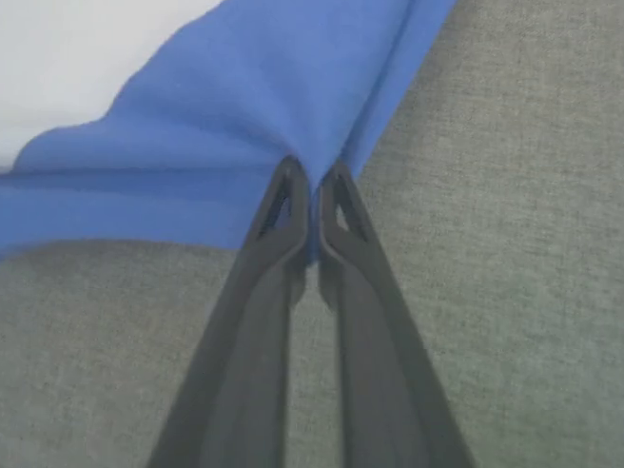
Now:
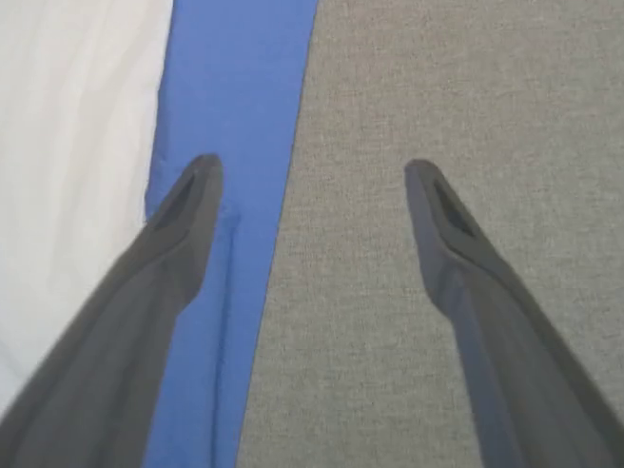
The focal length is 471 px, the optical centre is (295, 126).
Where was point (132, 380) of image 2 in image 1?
on the gripper
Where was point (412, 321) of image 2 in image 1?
out of view
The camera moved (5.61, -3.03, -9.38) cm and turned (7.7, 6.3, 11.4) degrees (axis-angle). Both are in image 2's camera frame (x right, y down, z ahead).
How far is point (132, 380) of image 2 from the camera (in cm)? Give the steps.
In image 1: it moves with the camera, so can't triangulate
Estimated depth: about 6.3 cm
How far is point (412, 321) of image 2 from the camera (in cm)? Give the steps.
In image 1: out of view, so can't triangulate
Estimated depth: about 19.8 cm
